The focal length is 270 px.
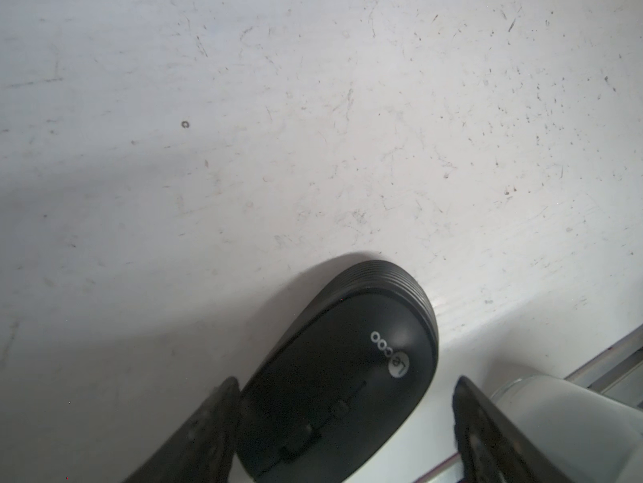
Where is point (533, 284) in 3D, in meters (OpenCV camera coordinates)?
(0.128, 0.024, 0.153)

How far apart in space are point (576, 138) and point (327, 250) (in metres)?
0.185

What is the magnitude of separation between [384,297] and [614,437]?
0.101m

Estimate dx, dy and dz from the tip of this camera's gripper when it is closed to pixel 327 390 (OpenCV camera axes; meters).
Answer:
(-0.006, 0.003, 0.006)

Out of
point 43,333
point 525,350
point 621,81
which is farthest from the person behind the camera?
point 621,81

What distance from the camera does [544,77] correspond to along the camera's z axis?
165mm

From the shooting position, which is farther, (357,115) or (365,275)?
(357,115)

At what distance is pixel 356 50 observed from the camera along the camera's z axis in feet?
0.458

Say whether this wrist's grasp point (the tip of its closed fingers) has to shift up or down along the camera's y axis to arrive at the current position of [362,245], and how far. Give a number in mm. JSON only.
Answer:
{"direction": "up", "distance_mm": 47}

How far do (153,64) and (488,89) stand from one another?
6.97 inches

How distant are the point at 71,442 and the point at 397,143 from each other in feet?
0.593

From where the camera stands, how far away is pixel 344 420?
0.103 meters

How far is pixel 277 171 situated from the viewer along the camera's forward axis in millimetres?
129

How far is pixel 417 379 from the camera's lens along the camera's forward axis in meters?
0.106

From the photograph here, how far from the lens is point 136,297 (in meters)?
0.116

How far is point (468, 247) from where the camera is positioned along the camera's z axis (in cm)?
14.6

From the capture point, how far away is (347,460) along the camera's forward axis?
10.6 centimetres

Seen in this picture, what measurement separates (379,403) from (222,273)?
81 mm

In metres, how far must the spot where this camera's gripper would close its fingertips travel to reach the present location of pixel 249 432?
0.039

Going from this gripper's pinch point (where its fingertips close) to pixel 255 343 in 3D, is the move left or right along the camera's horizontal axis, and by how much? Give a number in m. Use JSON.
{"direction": "left", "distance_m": 0.037}

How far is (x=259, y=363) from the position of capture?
123 millimetres

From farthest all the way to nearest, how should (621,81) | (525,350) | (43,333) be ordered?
(621,81), (525,350), (43,333)

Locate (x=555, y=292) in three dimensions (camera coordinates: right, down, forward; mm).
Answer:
(145, 30, 156)

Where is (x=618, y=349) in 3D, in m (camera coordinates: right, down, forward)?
(0.196, 0.067, 0.163)

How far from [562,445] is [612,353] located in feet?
0.361

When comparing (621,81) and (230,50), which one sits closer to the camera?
(230,50)
